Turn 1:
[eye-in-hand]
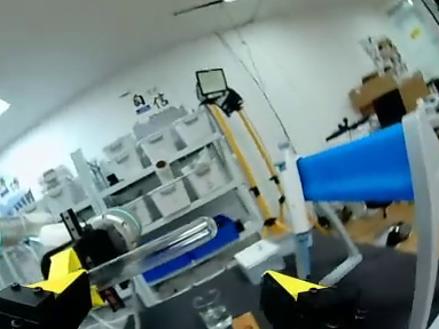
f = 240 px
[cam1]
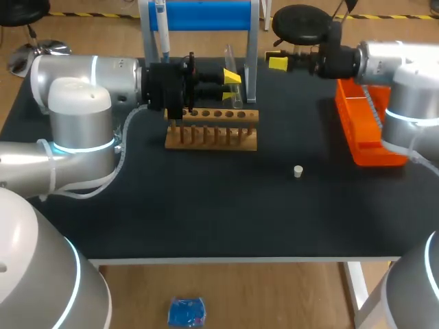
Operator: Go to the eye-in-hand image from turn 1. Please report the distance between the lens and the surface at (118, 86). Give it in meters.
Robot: About 2.47 m
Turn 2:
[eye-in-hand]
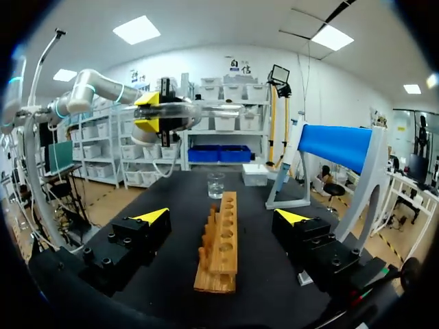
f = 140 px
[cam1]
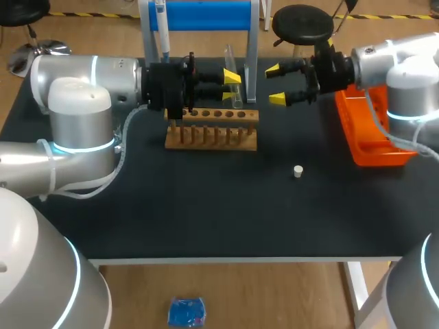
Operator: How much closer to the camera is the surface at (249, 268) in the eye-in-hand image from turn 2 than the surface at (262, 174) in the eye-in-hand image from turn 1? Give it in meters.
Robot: 2.33 m
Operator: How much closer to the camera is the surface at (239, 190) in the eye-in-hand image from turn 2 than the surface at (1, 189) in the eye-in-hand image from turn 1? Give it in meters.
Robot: 1.45 m
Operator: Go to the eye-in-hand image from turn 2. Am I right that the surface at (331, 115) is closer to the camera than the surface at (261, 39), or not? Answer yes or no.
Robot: No
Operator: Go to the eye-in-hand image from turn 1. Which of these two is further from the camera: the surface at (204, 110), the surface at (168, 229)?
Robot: The surface at (168, 229)
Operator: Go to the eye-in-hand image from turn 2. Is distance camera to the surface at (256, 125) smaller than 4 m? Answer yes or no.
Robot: Yes
